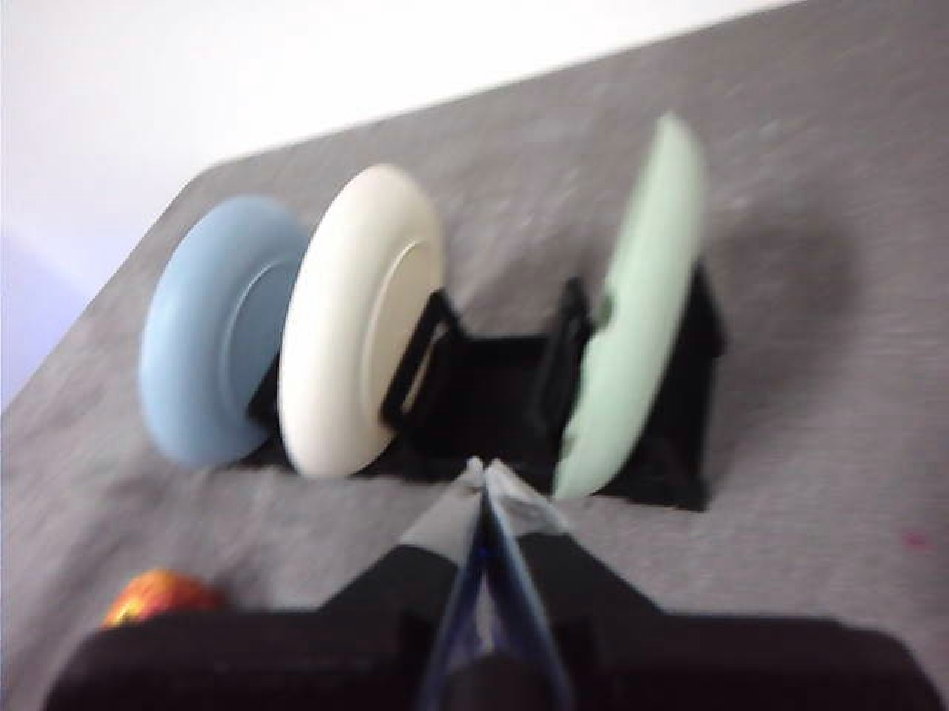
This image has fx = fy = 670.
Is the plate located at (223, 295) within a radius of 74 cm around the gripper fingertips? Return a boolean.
true
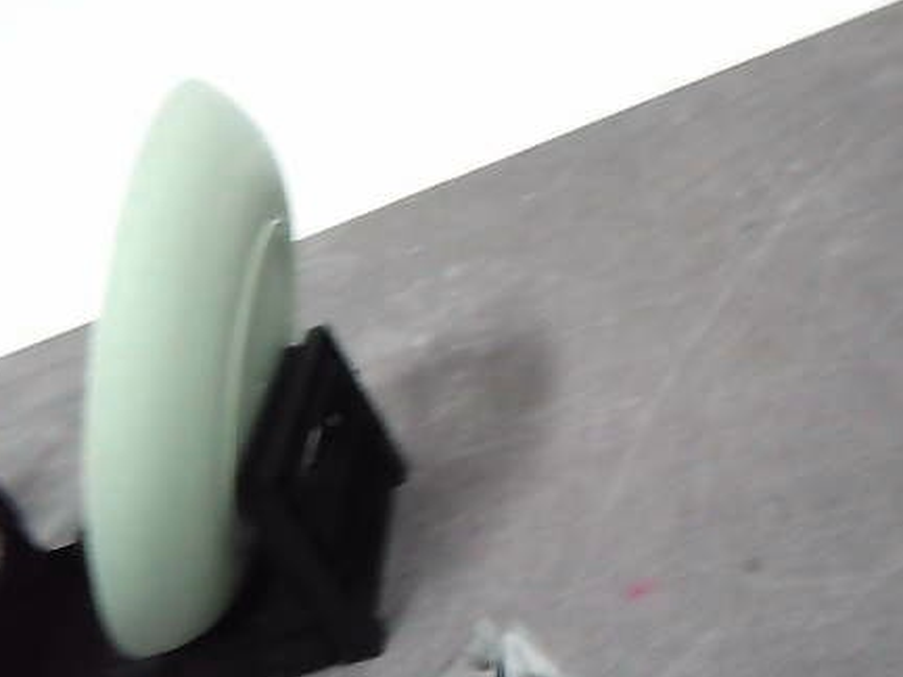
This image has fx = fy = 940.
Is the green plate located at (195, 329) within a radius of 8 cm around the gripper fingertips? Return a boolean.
false
